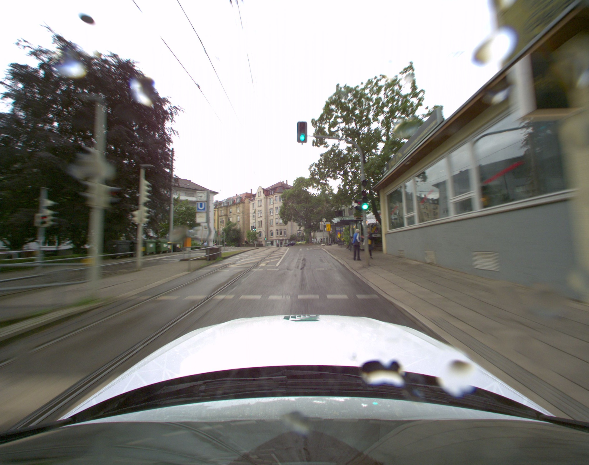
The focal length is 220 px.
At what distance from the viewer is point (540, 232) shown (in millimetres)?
4516

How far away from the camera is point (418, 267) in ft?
27.4

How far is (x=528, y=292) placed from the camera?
4.75 m

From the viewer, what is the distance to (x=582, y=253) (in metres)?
3.80

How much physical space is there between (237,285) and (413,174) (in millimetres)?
8735

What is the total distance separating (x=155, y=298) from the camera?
19.9 feet

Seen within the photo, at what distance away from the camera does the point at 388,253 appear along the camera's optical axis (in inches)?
513

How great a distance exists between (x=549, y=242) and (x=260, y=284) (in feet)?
22.9

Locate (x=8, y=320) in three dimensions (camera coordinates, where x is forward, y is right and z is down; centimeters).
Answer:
(467, -614, 186)

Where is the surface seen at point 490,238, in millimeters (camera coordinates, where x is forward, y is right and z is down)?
(5740, 5012, 190)

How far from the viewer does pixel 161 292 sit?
6.63 m

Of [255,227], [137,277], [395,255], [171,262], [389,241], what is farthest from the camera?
[255,227]

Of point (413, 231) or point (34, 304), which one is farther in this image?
point (413, 231)

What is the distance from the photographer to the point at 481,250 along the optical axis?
605 cm

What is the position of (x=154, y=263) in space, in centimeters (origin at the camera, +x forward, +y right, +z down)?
(1490, -972, 217)

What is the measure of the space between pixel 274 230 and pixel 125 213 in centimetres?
5555

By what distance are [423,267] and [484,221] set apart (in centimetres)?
286

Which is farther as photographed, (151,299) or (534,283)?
(151,299)

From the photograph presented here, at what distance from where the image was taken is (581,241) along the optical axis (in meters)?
3.81

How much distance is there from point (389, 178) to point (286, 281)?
782cm

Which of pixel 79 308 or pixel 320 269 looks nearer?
pixel 79 308

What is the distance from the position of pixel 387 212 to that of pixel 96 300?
12979mm

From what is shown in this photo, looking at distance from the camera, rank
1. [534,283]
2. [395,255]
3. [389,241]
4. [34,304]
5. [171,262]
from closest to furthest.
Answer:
[534,283] < [34,304] < [395,255] < [389,241] < [171,262]
